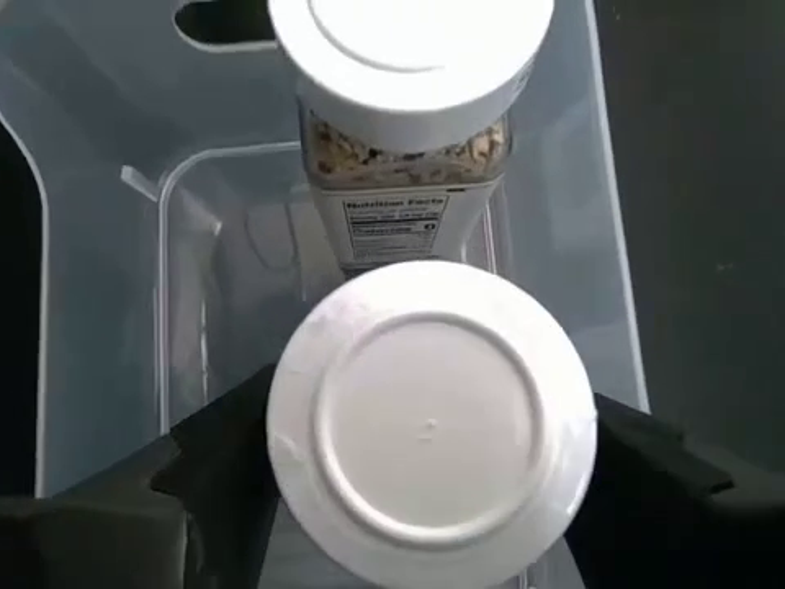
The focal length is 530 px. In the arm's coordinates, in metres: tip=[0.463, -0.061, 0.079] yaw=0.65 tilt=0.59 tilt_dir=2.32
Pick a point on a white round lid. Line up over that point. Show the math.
White round lid: pixel (430, 416)
Going straight down, the gripper lands at: (407, 388)
Gap right in the picture ~ 0.002 m
Gap up in the picture ~ -0.006 m
Picture right, in the arm's axes = (cos(yaw), sin(yaw)) = (cos(0.65), sin(0.65)) = (0.796, 0.605)
Picture up, in the arm's axes = (-sin(yaw), cos(yaw)) = (-0.605, 0.796)
Move = gap right * picture right + gap up * picture up = 0.002 * (0.796, 0.605) + (-0.006) * (-0.605, 0.796) = (0.005, -0.004) m
New position = tip + move = (0.463, -0.061) + (0.005, -0.004) = (0.468, -0.065) m
Length of the move = sqrt(0.005**2 + (-0.004)**2) = 0.006 m
Lined up before the move (within 0.02 m)? 0.006 < 0.02, so yes
